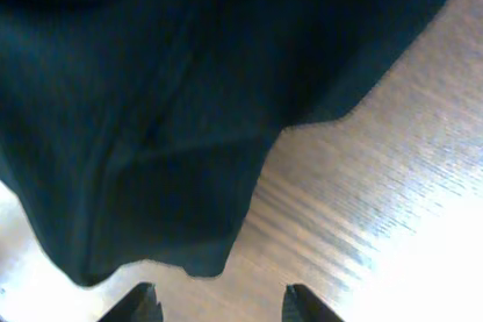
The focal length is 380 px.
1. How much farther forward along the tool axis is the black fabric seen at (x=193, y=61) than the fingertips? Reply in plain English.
The forward distance from the fingertips along the approach axis to the black fabric seen at (x=193, y=61) is 3.6 in.
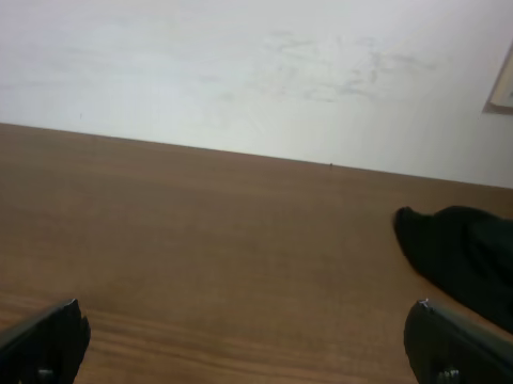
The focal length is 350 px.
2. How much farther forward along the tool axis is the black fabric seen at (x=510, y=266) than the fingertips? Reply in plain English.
The forward distance from the fingertips along the approach axis to the black fabric seen at (x=510, y=266) is 9.6 in.
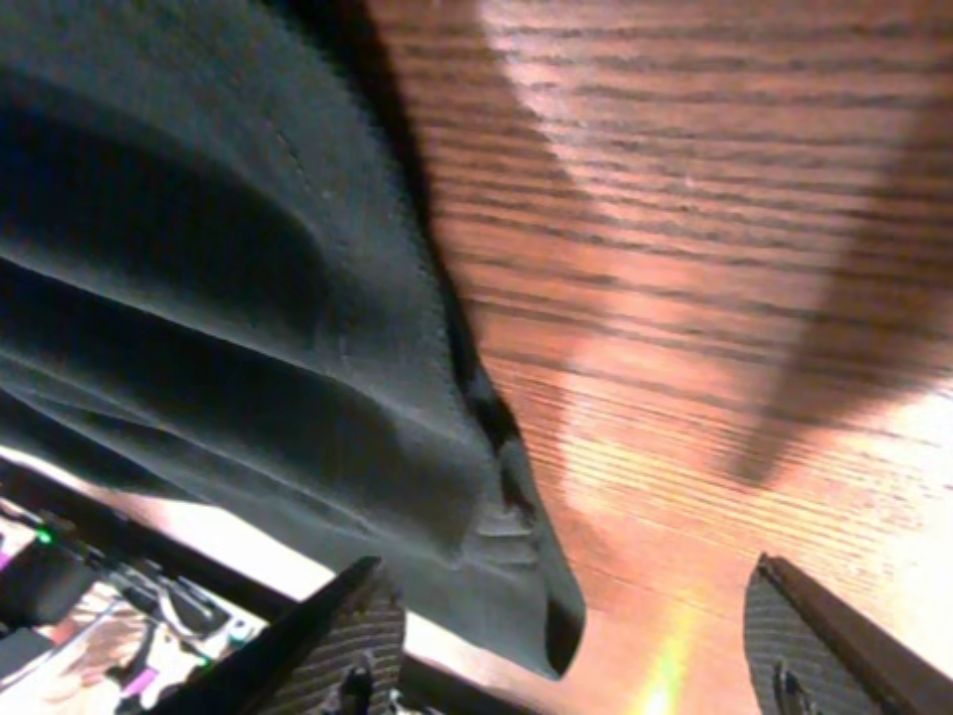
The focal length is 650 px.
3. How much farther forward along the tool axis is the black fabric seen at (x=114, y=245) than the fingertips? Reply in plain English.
The forward distance from the fingertips along the approach axis to the black fabric seen at (x=114, y=245) is 0.9 in.
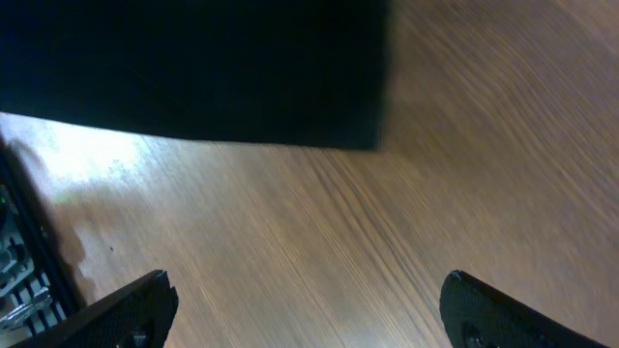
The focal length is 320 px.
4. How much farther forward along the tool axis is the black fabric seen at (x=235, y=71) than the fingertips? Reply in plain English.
The forward distance from the fingertips along the approach axis to the black fabric seen at (x=235, y=71) is 11.7 in.
